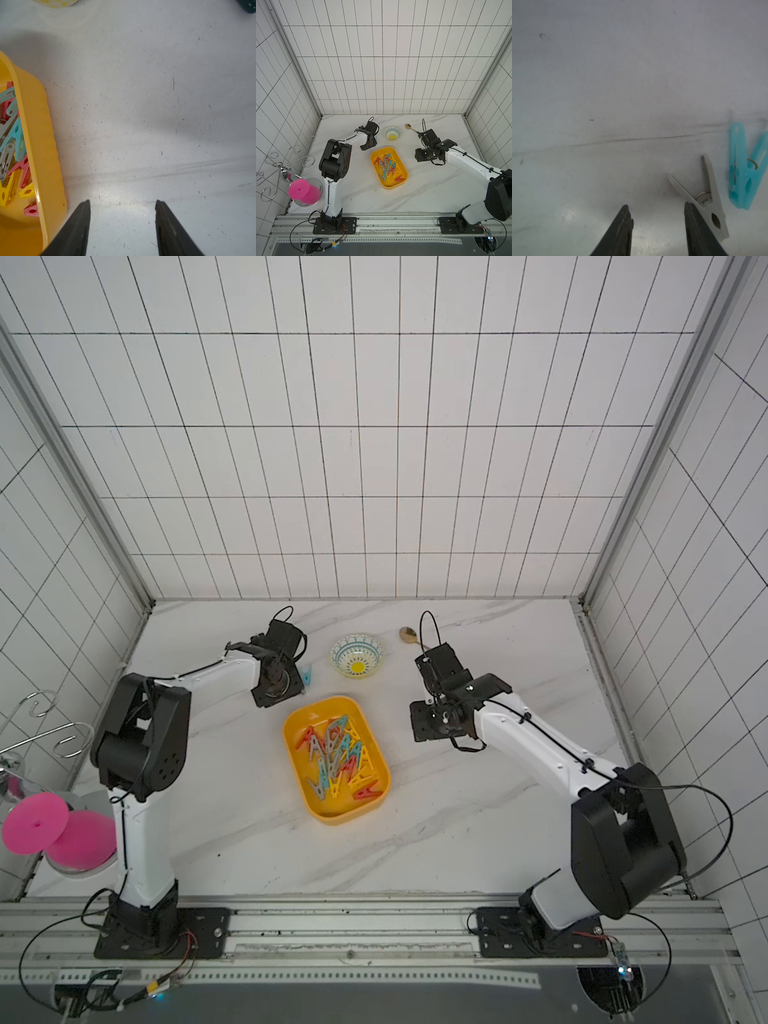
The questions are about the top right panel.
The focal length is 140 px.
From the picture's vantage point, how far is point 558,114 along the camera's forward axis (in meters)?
0.111

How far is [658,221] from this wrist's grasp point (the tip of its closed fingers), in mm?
21

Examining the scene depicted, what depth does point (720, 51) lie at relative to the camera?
0.109 m

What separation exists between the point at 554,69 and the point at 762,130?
165 mm

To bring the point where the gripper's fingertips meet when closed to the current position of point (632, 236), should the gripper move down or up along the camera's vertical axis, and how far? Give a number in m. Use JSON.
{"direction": "down", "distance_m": 0.026}

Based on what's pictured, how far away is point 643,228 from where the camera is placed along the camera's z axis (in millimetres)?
108

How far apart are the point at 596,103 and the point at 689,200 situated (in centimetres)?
9.7

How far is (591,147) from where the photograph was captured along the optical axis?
0.111 metres

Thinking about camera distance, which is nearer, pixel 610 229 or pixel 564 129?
pixel 610 229

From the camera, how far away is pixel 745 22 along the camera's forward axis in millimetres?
108

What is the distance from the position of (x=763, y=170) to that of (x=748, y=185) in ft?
0.057

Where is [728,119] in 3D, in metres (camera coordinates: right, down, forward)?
(0.071, -0.006, 0.109)

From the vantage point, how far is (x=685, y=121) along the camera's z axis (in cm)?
11.0

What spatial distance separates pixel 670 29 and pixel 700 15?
0.086 feet

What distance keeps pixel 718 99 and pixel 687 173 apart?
0.060 m

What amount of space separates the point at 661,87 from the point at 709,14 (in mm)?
67

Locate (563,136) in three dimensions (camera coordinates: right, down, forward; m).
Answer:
(-0.055, 0.006, 0.111)

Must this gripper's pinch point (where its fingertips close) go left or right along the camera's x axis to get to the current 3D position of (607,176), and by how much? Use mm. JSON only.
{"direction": "left", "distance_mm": 33}

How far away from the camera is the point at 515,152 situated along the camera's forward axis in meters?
0.111

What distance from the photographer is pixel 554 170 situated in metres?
0.111

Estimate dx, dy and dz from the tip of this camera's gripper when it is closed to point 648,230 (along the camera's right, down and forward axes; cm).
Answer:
(-0.2, 2.1, 1.3)

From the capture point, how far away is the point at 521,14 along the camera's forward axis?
10.9cm

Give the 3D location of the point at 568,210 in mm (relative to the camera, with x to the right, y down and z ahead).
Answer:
(-51, 57, 111)

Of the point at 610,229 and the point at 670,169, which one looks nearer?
the point at 610,229

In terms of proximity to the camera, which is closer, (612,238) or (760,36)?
(612,238)
